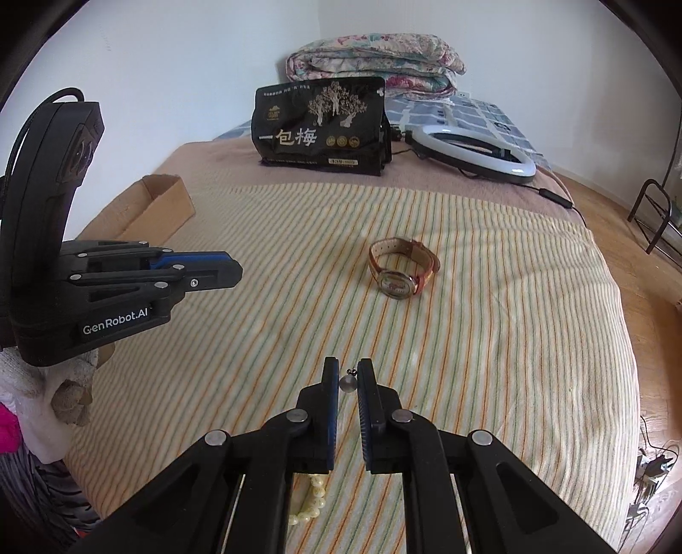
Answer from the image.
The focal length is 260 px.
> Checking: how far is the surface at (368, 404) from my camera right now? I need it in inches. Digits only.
3.2
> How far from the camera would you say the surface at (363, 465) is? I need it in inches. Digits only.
5.6
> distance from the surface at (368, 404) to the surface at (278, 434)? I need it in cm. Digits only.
3.1
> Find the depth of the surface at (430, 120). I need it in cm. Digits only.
61.9
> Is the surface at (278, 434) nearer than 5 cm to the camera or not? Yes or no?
no
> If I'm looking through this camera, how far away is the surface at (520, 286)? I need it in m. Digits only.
0.213
